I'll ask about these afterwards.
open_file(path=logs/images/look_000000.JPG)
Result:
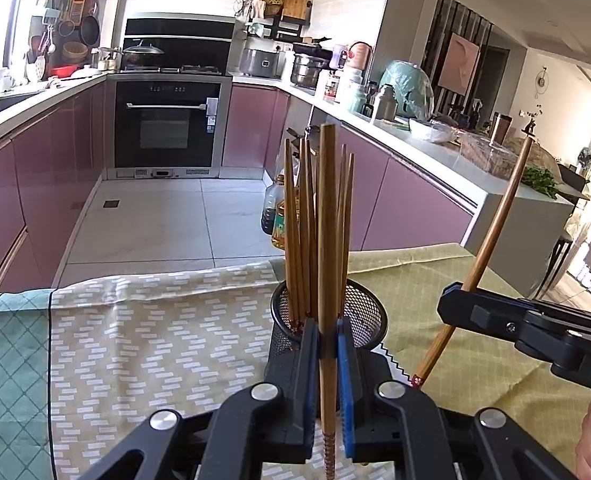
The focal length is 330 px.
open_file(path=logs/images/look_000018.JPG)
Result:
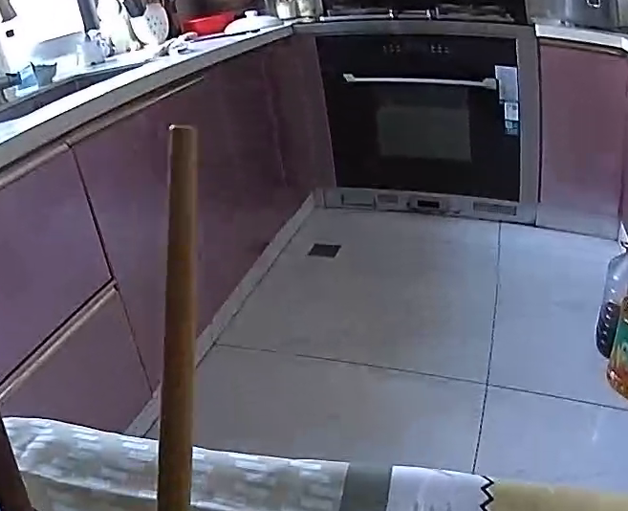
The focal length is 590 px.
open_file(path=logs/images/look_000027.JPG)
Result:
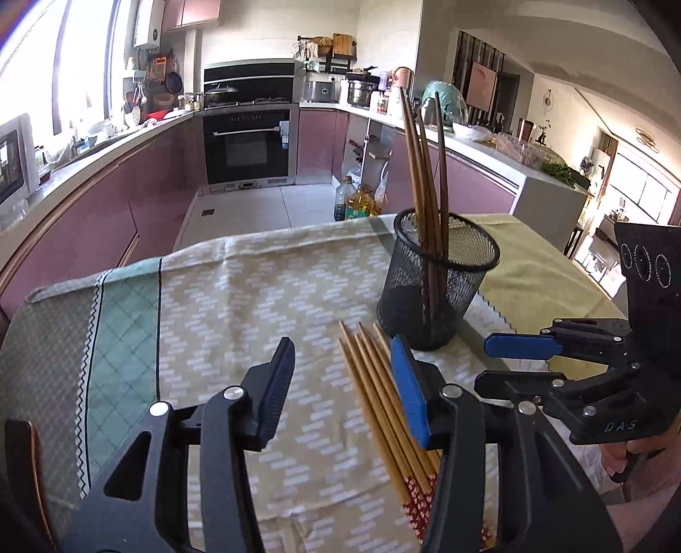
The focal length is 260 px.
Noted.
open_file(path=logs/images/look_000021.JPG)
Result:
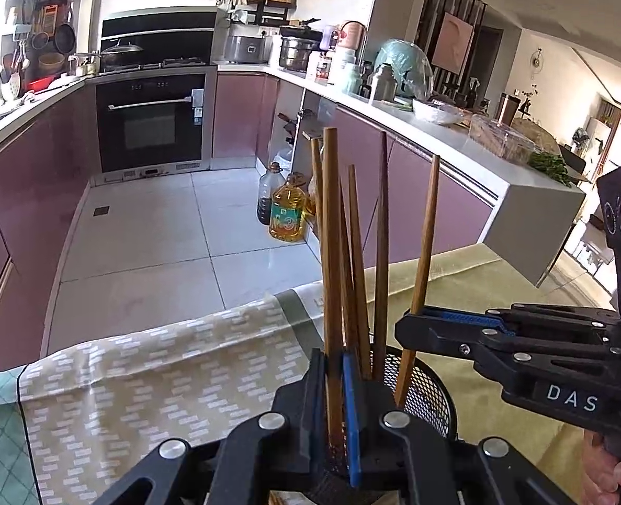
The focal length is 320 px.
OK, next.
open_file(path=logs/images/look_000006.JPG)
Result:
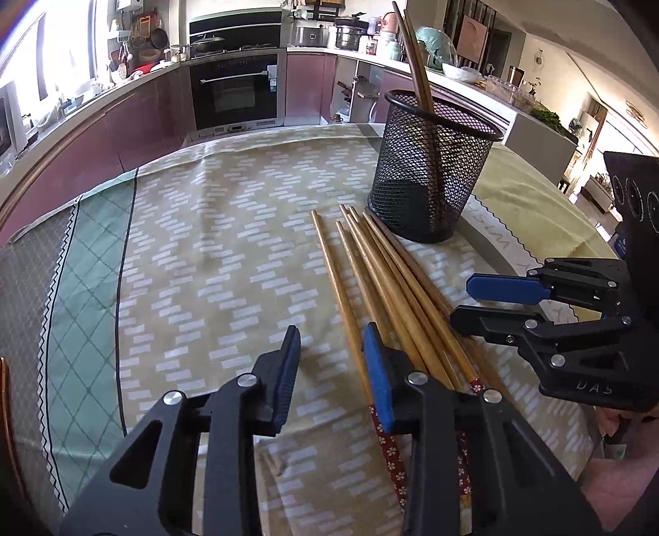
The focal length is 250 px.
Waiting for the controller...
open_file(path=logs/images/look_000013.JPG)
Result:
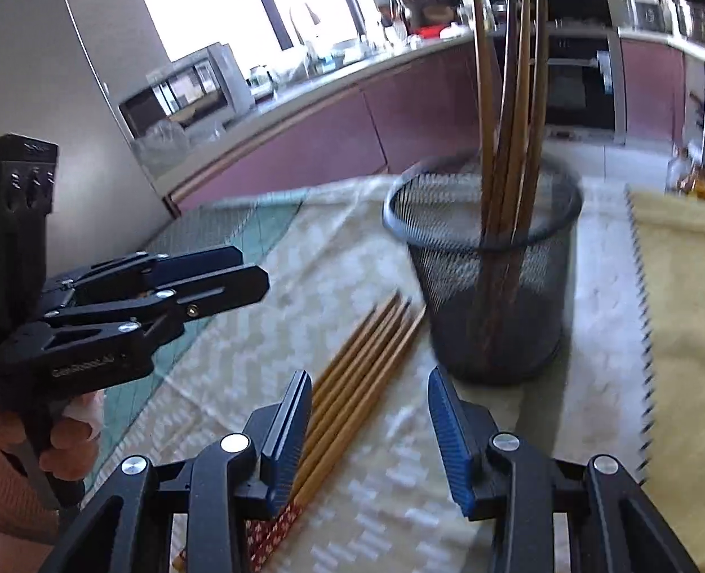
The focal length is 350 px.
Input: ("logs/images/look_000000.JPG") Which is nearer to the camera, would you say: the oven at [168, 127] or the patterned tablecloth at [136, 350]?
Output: The patterned tablecloth
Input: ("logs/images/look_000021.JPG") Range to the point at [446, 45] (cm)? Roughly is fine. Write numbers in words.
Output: Two hundred ninety-three centimetres
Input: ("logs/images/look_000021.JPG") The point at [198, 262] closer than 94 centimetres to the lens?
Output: No
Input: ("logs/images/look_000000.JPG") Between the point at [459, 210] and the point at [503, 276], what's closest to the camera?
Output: The point at [459, 210]
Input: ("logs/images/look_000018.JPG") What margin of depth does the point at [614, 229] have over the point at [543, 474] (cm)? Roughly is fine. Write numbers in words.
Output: Ninety-seven centimetres
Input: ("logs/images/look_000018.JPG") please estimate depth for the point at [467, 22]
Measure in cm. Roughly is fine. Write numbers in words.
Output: Two hundred two centimetres
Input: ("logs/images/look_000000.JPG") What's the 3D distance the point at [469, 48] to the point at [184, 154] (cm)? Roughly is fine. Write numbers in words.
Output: Three hundred forty-five centimetres
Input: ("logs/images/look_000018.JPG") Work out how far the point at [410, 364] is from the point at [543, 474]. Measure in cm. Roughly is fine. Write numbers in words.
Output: Forty-nine centimetres
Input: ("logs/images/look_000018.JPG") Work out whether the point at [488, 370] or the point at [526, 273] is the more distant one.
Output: The point at [526, 273]
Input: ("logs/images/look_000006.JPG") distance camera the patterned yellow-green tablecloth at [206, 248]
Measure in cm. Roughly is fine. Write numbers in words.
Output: Sixteen centimetres
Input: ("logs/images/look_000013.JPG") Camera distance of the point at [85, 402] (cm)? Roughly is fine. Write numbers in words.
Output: Twelve centimetres
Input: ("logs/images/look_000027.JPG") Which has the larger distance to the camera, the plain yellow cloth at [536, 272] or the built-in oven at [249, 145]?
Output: The built-in oven
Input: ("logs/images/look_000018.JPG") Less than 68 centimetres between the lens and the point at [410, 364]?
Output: No
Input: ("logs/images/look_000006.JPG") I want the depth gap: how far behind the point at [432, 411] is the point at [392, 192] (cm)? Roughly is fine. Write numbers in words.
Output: Twelve centimetres
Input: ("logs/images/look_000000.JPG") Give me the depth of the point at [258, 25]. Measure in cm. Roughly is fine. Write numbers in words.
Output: Two hundred thirty-three centimetres
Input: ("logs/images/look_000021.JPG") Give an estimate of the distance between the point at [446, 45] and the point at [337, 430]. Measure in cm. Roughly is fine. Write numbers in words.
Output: Four hundred six centimetres
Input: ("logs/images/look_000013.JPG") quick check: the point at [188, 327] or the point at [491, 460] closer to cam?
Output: The point at [491, 460]
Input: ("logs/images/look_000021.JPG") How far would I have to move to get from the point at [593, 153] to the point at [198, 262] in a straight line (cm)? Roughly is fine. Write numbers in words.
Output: Six hundred eighty-one centimetres
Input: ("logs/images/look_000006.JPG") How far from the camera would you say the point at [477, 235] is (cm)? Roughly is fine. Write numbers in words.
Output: Twenty centimetres
